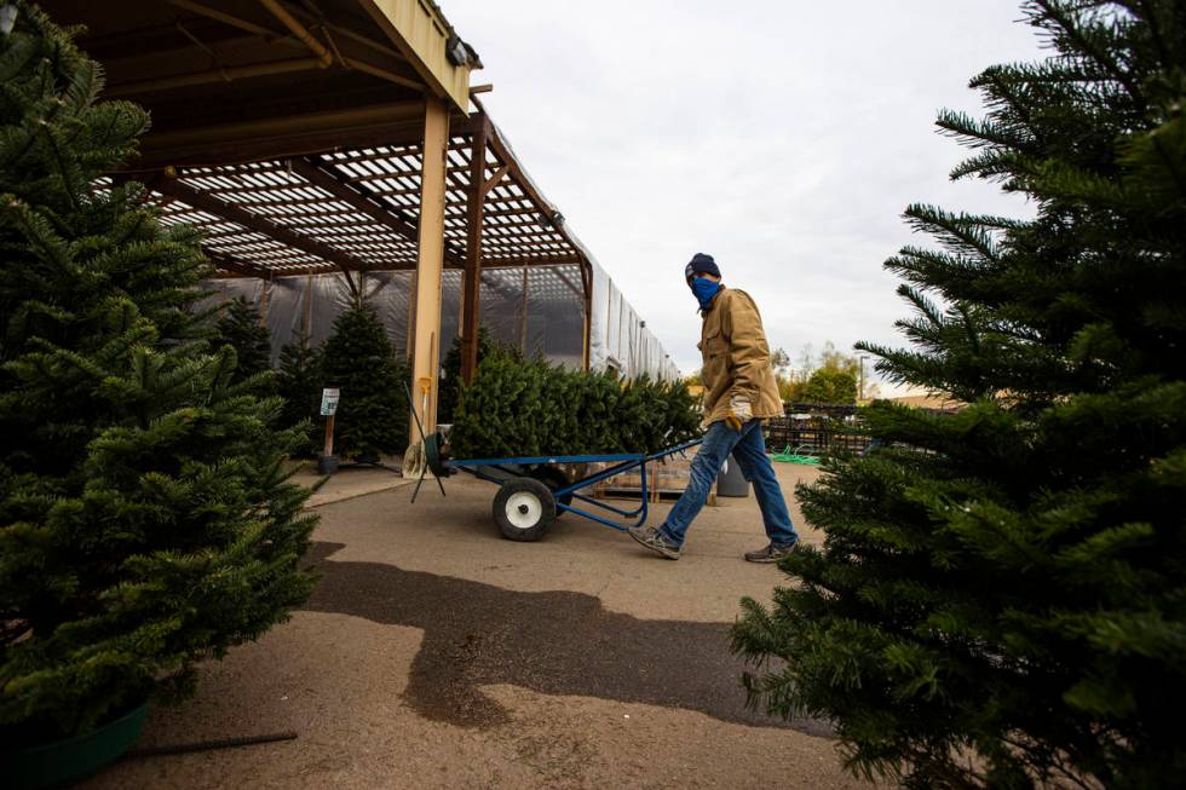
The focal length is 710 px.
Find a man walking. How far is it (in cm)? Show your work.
Position in the image: (729, 415)
Endpoints: (714, 260), (746, 558)
Apparent span = √((746 - 714)² + (558 - 260)²) = 300 px
Physical span ≈ 176.6 cm
Depth = focal length × physical span / apparent span = 710 × 176.6 / 300 = 418.0 cm
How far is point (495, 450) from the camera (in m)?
4.411
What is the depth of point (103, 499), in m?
1.991
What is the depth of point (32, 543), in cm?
192.8
